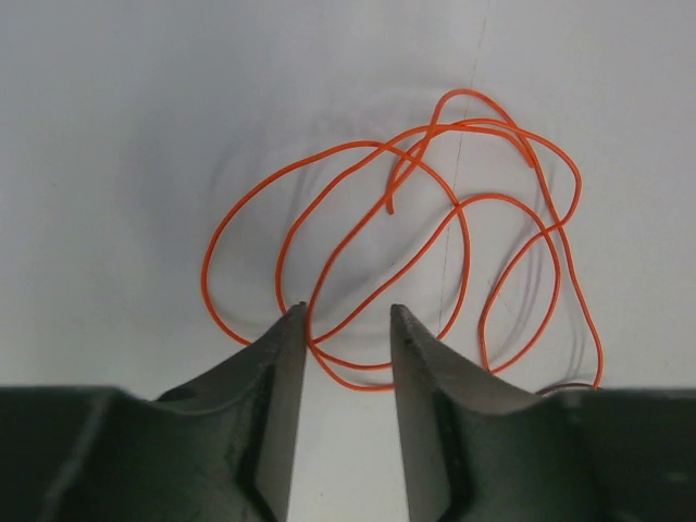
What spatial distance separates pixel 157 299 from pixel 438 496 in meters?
0.116

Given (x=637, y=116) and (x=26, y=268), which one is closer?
(x=26, y=268)

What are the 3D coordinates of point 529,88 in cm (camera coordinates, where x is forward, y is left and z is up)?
(15.8, -6.7, 6.6)

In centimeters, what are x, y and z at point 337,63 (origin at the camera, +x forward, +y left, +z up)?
(14.3, 0.5, 6.8)

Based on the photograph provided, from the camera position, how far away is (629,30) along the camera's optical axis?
0.529 feet

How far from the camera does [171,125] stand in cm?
13.7

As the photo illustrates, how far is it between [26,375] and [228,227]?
86mm

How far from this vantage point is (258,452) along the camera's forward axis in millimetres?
69

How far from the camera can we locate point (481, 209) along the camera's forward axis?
165 mm

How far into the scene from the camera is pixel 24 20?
0.404ft

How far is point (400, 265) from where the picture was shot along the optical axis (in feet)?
0.535

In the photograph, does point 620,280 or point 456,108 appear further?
point 620,280

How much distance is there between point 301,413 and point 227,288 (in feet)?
0.193

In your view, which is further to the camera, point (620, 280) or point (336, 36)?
point (620, 280)

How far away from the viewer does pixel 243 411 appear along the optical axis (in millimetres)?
62

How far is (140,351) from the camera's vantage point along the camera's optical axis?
151 millimetres

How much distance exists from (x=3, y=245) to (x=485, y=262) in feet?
0.554
